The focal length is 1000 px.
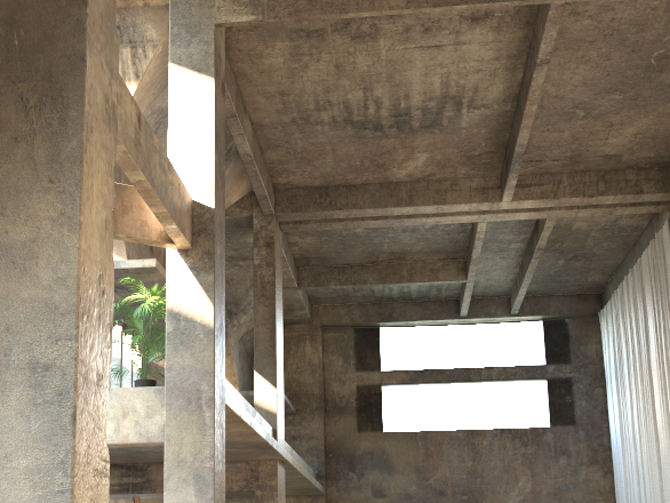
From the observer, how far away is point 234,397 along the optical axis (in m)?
15.0

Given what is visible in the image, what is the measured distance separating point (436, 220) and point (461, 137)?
2.88m

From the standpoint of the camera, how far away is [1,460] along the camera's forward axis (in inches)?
197

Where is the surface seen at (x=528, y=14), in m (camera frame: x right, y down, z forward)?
(2.72, -3.32, 14.71)

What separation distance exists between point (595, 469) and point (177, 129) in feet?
61.7

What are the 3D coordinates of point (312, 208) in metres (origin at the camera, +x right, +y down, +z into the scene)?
(-0.46, -0.85, 20.48)

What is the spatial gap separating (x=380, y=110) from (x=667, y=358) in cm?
859

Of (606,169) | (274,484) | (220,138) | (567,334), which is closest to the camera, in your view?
(220,138)

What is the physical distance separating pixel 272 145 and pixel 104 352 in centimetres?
1325

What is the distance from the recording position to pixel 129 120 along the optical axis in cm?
992

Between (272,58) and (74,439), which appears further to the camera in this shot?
(272,58)

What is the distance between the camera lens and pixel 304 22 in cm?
1470

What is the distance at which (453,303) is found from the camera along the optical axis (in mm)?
29060

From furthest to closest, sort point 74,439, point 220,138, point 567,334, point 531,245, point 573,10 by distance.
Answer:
point 567,334
point 531,245
point 573,10
point 220,138
point 74,439

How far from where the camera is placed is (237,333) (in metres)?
26.3

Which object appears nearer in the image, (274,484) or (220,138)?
(220,138)

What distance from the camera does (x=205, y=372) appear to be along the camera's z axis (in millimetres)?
12098

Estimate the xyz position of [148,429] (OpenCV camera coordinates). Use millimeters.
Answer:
(-2334, 2215, 12321)

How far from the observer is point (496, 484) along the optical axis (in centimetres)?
2769

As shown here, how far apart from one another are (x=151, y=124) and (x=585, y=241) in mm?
12681

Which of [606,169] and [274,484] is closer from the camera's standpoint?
[274,484]

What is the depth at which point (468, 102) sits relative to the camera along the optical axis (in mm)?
17246

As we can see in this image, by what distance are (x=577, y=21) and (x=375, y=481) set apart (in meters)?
16.4
